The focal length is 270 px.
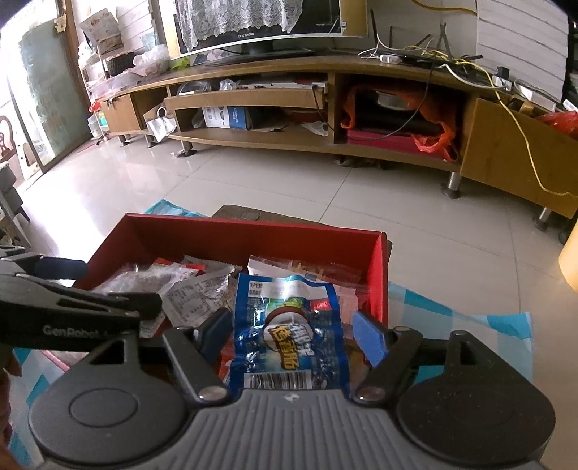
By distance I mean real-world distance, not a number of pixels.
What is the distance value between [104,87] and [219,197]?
3.904 feet

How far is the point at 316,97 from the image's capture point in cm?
65.2

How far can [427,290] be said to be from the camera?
0.559 metres

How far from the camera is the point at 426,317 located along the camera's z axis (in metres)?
0.234

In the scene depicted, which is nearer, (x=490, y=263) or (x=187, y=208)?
(x=490, y=263)

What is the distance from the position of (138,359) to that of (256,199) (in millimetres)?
813

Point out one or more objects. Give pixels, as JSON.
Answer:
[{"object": "blue snack bag", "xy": [289, 332]}]

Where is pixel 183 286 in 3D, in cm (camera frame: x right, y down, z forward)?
(-9.4, 3.0, 22.2)

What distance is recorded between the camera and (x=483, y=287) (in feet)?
1.767

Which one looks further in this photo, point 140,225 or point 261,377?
point 140,225

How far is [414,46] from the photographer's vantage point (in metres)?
0.637

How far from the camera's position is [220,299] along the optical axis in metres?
0.224

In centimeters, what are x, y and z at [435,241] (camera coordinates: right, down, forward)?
(38.8, -2.8, 65.3)

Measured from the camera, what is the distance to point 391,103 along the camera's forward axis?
0.691m

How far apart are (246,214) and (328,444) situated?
15.22 inches

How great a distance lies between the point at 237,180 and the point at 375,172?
486 mm

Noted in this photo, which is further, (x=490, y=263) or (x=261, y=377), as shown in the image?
(x=490, y=263)

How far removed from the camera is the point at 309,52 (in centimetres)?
77.8
